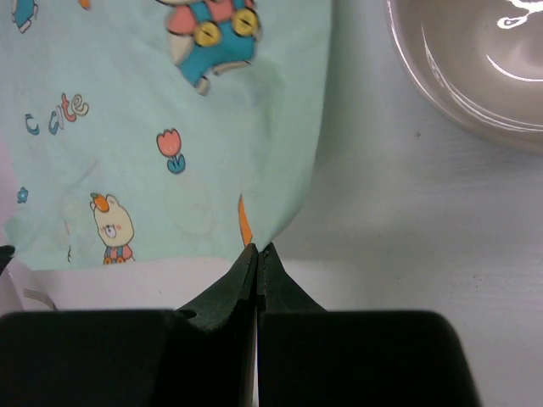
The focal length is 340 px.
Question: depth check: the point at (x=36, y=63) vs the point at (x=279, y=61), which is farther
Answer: Looks like the point at (x=36, y=63).

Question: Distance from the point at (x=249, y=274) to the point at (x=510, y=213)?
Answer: About 13.9 centimeters.

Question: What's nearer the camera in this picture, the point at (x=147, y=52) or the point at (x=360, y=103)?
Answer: Looks like the point at (x=360, y=103).

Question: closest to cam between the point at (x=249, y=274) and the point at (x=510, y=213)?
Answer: The closer one is the point at (x=249, y=274).

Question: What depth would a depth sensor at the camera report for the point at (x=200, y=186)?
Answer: It's roughly 28.1 centimeters from the lens.

